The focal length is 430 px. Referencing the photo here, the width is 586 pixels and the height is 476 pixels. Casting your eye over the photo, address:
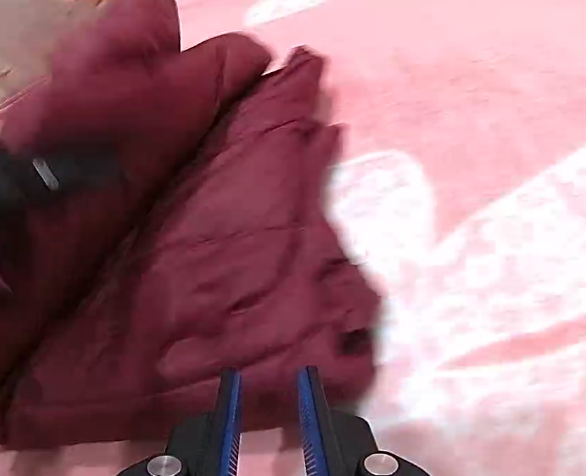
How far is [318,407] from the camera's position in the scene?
3.73 inches

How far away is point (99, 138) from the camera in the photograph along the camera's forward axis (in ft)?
0.53

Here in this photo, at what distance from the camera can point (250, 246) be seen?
18.6 centimetres

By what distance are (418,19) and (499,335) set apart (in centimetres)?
31.6

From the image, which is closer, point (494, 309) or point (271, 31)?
point (494, 309)

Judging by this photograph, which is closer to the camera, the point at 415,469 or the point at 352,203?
the point at 415,469

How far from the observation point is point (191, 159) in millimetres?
230

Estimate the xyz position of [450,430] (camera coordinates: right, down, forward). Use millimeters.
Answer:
(55, 64, 131)

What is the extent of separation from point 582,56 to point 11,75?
91.6 cm

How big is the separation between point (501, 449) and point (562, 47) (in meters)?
0.28

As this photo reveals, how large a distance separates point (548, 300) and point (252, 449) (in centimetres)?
12.9

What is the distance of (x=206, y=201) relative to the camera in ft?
0.68

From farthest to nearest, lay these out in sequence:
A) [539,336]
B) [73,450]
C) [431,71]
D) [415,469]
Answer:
1. [431,71]
2. [73,450]
3. [539,336]
4. [415,469]

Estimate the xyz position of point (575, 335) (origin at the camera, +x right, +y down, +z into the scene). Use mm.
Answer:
(105, 33, 133)

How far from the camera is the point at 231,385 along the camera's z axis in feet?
0.34

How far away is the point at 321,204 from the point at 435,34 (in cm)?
20.8

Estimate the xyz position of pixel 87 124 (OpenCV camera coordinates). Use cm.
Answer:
(-8.0, -4.6, 15.4)

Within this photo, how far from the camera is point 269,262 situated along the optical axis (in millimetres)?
179

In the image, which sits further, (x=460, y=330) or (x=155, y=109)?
(x=155, y=109)

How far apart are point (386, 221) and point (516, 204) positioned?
64 mm

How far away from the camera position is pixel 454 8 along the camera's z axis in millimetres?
347

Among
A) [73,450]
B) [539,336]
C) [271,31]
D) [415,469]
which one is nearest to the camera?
[415,469]

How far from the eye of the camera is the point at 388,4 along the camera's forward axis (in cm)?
39.7
